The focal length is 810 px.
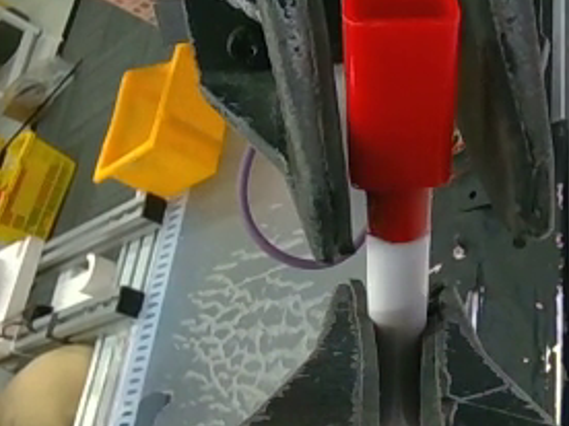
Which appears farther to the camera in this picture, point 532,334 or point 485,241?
point 485,241

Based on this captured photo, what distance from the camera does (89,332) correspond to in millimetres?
910

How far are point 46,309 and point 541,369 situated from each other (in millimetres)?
715

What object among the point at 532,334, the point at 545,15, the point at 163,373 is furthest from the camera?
the point at 163,373

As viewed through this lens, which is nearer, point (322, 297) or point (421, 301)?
point (421, 301)

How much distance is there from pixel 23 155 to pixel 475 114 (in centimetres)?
353.9

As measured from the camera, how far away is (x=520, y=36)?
0.10 meters

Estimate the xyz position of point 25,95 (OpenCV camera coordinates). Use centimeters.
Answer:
(-127.5, -59.1, 428.2)

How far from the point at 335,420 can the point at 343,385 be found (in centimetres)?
1.1

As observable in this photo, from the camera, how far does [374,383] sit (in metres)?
0.10

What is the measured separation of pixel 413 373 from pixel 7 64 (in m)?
4.92

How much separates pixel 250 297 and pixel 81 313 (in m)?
0.28

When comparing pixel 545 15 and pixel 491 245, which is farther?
pixel 545 15

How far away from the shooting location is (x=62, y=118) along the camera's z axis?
4008 mm

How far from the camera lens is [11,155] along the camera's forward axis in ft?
11.66

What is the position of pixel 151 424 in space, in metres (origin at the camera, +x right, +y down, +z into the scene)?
(-0.116, 0.191, 0.751)

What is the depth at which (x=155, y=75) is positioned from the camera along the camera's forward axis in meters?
0.91

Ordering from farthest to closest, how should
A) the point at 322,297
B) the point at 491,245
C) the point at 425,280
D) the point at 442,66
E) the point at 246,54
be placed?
the point at 322,297, the point at 491,245, the point at 246,54, the point at 425,280, the point at 442,66

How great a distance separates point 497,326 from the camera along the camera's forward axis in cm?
48.0

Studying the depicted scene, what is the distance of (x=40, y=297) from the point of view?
1057 millimetres

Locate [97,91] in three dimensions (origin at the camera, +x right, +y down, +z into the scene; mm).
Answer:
(-813, -542, 3751)

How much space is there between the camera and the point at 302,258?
2.185 feet

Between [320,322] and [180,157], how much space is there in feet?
0.91
